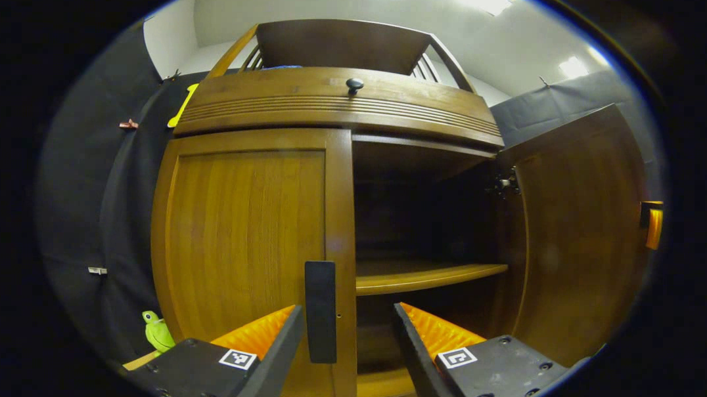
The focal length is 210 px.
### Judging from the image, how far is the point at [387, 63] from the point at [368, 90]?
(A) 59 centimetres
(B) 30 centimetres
(A)

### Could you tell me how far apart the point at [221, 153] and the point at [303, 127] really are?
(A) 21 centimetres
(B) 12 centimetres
(B)

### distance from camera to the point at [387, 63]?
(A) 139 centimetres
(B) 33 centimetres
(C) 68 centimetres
(C)

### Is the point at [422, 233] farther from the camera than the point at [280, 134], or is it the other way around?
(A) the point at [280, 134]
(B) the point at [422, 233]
(B)

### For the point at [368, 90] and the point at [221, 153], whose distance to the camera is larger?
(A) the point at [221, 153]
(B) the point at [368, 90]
(B)

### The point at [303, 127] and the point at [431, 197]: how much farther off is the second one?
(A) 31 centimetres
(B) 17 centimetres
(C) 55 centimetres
(A)

